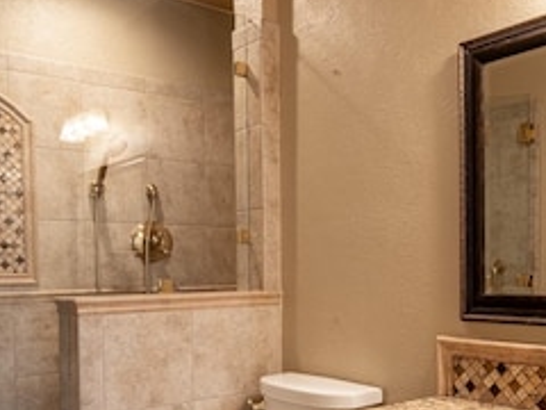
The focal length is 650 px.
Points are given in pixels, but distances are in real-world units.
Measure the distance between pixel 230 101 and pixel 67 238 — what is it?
82 centimetres

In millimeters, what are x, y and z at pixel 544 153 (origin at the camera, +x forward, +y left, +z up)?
(1590, -676, 120)

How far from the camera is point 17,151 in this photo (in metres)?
2.71

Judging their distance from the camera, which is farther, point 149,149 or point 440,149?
point 149,149

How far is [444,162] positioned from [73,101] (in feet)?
4.95

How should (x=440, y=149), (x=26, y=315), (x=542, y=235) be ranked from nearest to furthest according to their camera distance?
1. (x=542, y=235)
2. (x=440, y=149)
3. (x=26, y=315)

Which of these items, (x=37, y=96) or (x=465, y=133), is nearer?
(x=465, y=133)

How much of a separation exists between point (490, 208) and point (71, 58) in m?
1.90

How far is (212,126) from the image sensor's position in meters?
2.69

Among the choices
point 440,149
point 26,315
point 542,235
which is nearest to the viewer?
point 542,235

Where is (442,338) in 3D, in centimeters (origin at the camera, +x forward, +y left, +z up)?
(176, -48, -38)

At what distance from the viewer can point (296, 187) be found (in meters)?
2.38

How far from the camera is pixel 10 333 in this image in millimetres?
2451

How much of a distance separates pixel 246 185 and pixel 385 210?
66cm

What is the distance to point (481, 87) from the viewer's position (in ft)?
5.75

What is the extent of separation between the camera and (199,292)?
232 cm

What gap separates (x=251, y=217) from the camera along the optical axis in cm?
246

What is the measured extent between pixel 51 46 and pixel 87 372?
1.46 m

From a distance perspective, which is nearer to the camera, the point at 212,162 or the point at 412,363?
the point at 412,363

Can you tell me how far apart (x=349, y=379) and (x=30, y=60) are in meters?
1.84

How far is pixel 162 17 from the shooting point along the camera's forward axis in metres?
2.72

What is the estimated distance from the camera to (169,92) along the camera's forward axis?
275 cm

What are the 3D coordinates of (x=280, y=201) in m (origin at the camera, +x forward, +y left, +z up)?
(2.44, -0.04, 0.00)
